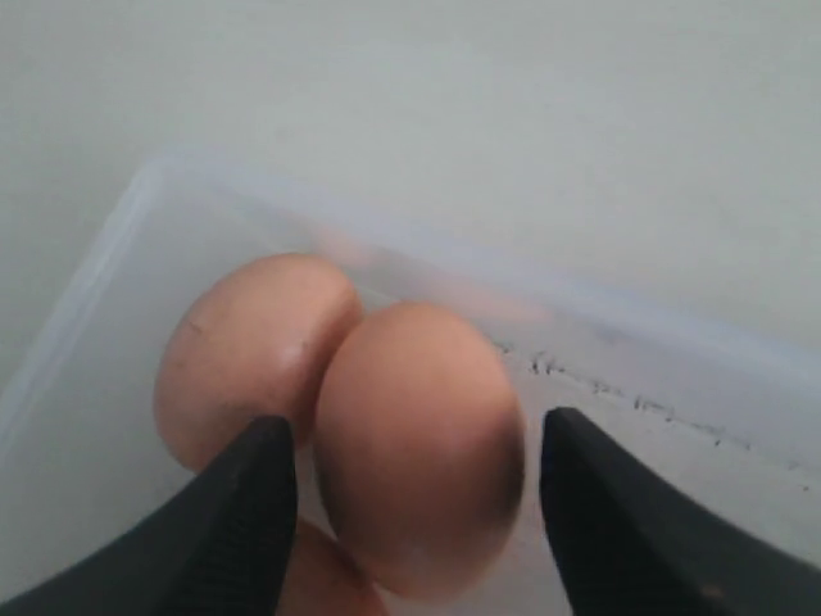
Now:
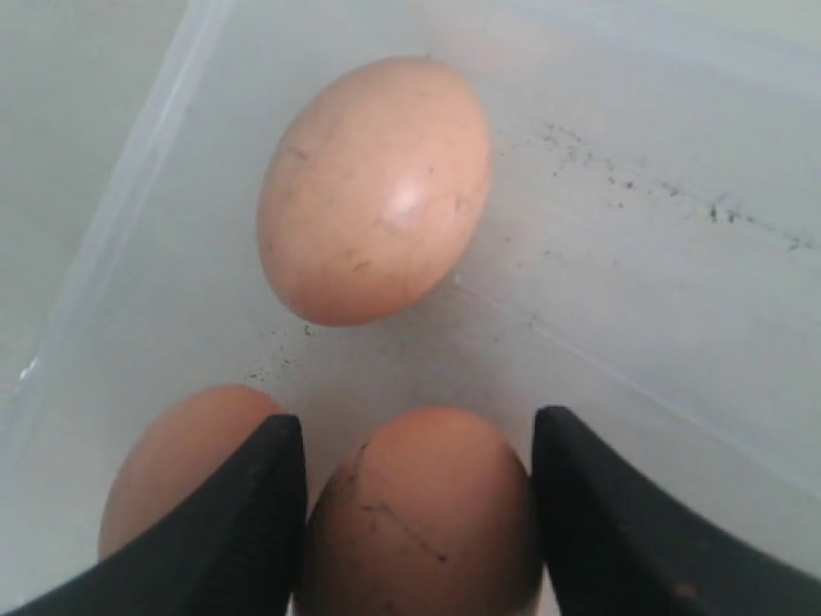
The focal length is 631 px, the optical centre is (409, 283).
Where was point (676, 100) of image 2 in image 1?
[506, 285]
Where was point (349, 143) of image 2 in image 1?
[238, 320]
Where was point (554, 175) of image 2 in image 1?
hidden
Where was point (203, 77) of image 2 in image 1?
[126, 258]
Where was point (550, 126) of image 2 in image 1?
[414, 303]
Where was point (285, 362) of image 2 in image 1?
hidden
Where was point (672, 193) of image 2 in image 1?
[507, 357]
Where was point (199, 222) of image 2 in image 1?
[109, 387]
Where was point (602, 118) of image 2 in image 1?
[452, 298]
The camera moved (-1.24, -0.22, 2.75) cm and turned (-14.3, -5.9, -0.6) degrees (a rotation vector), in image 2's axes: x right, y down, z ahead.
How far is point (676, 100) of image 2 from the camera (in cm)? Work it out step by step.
Same point in image 1: (506, 285)
Lens distortion: small
Corrected for the turn = (506, 285) rotated by (14.3, 5.9, 0.6) degrees = (579, 124)
Disparity in x = 579 - 676 = -97 px
Pixels from centre = 579 - 409 = 170 px
Depth = (focal length · move right - pixels from centre · move ahead) / disparity = (631 · (-1.24) - 170 · 2.75) / (-97) = (-782.44 - 467.5) / (-97) = -1249.94 / (-97) = 12.9 cm
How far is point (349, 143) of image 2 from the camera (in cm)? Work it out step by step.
Same point in image 1: (238, 320)
Lens distortion: small
Corrected for the turn = (238, 320) rotated by (14.3, 5.9, 0.6) degrees = (305, 160)
Disparity in x = 305 - 349 = -44 px
Pixels from centre = 305 - 409 = -104 px
Depth = (focal length · move right - pixels from centre · move ahead) / disparity = (631 · (-1.24) - (-104) · 2.75) / (-44) = (-782.44 - (-286)) / (-44) = -496.44 / (-44) = 11.3 cm
